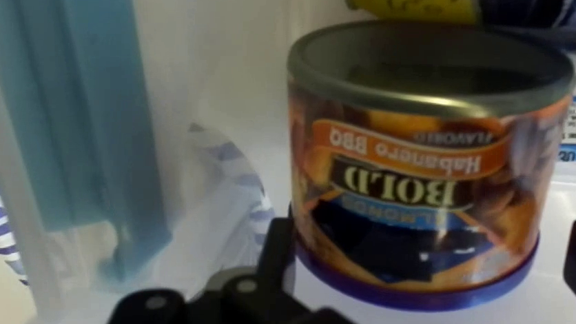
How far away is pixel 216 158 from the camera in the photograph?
184 millimetres

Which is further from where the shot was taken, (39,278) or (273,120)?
(273,120)

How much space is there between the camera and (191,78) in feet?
0.71

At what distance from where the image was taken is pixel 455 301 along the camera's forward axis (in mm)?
133

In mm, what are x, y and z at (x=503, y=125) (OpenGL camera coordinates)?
(48, 8, -110)

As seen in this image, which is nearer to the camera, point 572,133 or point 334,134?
point 334,134

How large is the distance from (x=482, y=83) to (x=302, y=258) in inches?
2.94

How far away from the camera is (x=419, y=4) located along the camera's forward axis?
0.14m

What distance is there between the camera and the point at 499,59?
125 millimetres

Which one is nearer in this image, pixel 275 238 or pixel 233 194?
pixel 275 238

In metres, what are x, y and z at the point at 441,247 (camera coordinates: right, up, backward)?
(0.039, -0.022, -0.125)

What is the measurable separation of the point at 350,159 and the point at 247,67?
0.10 metres

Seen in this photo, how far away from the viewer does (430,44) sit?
135mm

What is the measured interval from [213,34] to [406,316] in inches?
6.65

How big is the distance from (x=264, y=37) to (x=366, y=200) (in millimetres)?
105

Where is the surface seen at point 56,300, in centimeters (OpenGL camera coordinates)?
(-5.2, -3.1, -11.8)

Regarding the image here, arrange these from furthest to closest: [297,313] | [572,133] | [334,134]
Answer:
[572,133] → [334,134] → [297,313]

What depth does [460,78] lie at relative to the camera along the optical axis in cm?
11.7

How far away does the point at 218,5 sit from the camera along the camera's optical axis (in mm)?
206

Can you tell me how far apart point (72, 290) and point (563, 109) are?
12.3 centimetres

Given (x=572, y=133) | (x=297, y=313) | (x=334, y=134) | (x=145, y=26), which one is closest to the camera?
(x=297, y=313)

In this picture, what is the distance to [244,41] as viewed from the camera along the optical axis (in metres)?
0.21
